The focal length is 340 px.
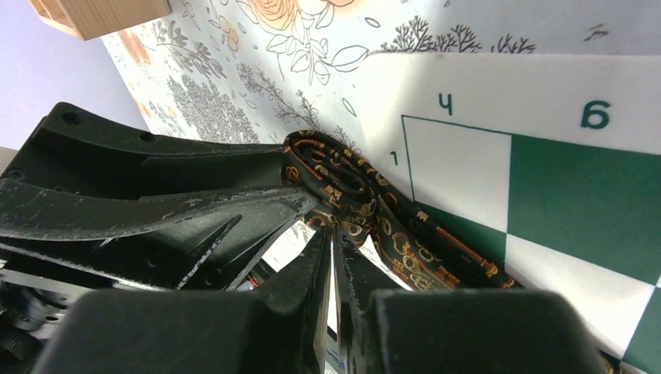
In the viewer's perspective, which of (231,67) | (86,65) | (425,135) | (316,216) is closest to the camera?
(425,135)

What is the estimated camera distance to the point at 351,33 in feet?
0.371

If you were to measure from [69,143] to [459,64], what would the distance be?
0.548ft

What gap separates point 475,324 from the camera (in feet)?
0.103

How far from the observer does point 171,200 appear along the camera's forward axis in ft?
0.448

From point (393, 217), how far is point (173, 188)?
11.2 centimetres

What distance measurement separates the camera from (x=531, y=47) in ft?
0.251

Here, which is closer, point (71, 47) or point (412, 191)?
point (412, 191)

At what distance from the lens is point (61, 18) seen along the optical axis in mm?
228

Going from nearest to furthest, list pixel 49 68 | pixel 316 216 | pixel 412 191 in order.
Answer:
pixel 412 191 < pixel 316 216 < pixel 49 68

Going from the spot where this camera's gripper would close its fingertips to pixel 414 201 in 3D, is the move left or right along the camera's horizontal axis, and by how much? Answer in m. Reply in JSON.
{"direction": "right", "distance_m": 0.034}

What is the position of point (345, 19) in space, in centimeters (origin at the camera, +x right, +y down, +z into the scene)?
(0.4, -5.7, 11.2)

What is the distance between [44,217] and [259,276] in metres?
0.369

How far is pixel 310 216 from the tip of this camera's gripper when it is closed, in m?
0.015

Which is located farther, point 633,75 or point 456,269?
point 456,269

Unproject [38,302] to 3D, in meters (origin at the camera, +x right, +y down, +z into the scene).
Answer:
(-0.148, 0.056, 0.167)

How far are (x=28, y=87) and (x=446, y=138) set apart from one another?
596 millimetres

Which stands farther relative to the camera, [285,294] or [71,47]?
[71,47]

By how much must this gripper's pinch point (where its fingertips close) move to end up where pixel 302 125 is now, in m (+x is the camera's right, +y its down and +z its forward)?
(-0.015, -0.051, 0.022)

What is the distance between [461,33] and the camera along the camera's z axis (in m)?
0.086

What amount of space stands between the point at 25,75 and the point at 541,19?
0.613 metres

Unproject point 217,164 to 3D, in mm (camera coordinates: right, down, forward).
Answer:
(-58, -13, 168)

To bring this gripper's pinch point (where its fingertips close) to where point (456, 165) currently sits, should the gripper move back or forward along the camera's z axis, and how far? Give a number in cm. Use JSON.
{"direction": "back", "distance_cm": 3.9}

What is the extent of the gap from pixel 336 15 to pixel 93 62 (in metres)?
0.549

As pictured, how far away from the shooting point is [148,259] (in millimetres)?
152

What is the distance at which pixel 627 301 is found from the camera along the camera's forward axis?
93 millimetres

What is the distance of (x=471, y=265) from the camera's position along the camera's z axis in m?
0.125
